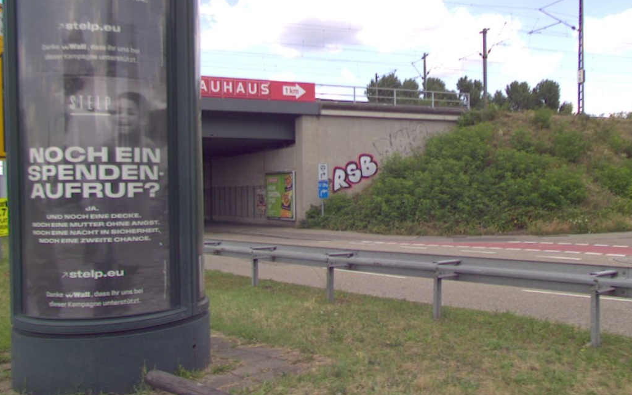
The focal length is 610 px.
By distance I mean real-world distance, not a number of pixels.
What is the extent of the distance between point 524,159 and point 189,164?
1074 inches

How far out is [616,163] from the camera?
1339 inches

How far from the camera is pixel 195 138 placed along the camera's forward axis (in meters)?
5.03

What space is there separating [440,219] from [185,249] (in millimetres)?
23990

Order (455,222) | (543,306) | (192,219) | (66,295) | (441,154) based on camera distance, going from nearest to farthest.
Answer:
(192,219), (543,306), (66,295), (455,222), (441,154)

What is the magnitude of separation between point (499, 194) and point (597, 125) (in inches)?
575

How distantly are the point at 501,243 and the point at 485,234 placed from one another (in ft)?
5.65

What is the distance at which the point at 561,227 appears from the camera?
26.1 metres

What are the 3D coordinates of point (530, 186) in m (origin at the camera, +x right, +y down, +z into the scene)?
(10.06, -0.51, 27.98)

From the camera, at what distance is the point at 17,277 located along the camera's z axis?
46.2 ft

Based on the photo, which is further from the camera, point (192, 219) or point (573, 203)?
point (573, 203)

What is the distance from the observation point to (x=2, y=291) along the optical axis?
10.9 meters

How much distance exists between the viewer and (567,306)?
370 inches

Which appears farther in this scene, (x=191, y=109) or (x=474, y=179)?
(x=474, y=179)

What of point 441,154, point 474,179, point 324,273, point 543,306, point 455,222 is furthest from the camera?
point 441,154

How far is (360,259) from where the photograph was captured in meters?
8.99

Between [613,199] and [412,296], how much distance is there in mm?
22099

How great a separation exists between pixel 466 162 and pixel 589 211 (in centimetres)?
630

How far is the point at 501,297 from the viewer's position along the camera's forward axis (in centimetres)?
1063

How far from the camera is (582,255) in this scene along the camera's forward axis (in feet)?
63.2

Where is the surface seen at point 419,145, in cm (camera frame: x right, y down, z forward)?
(622, -300, 3613)

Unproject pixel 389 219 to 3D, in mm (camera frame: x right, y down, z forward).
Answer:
(3569, 1013, 28989)

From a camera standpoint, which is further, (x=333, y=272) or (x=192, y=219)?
(x=333, y=272)
